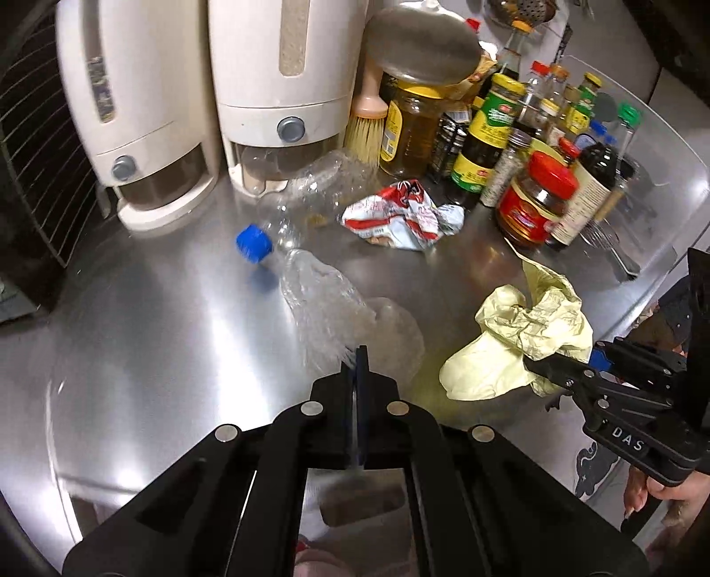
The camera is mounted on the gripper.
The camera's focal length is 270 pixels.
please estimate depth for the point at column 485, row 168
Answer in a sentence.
I'd estimate 27.9 cm.
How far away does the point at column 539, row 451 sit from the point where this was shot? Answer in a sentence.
It's 17.1 cm away.
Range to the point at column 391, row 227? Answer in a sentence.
It's about 26.3 cm away.
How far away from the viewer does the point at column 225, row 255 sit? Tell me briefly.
Estimated at 24.5 cm.
